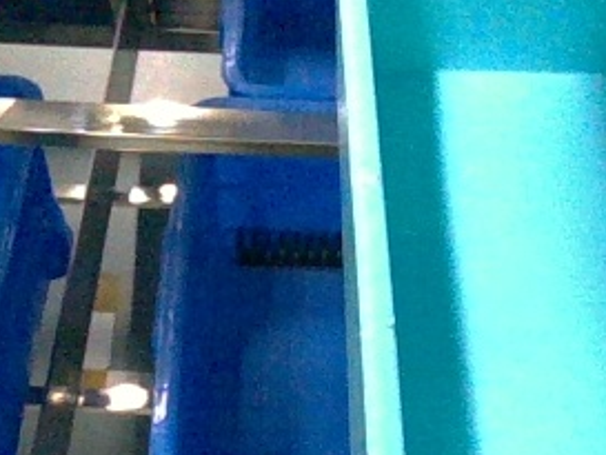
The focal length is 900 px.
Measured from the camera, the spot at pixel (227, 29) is 779 millimeters away.
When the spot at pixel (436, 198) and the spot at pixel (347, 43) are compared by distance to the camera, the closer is the spot at pixel (347, 43).
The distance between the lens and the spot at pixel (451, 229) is 226 millimeters.
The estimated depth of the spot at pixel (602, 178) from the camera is 238 millimeters.
